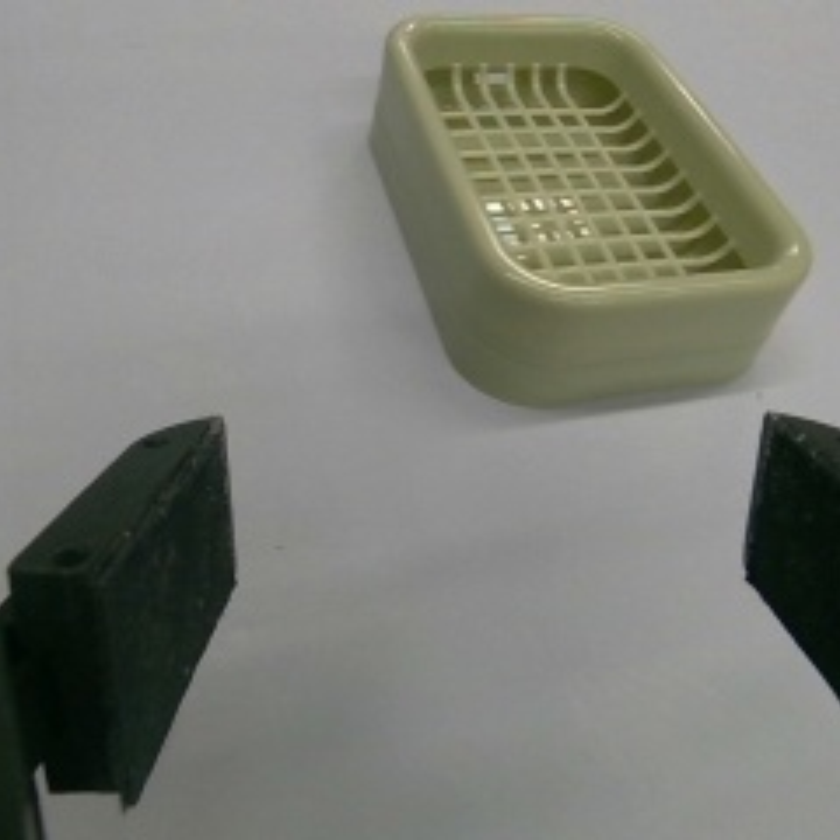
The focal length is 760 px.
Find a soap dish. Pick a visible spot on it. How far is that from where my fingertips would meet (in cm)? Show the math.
Where the fingertips would meet: pixel (478, 470), depth ≈ 11.4 cm
Soap dish: pixel (607, 239), depth ≈ 19.6 cm
Ahead = object depth - fingertip depth = 19.6 - 11.4 = 8.2 cm
Right of the fingertips ≈ 4.0 cm
Down from the fingertips ≈ -5.4 cm
Total distance = sqrt(ahead^2 + right^2 + down^2) = sqrt(8.2^2 + 4.0^2 + (-5.4)^2) = 10.6 cm
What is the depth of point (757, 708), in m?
0.14
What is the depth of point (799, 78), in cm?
30.2
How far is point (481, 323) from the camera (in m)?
0.17
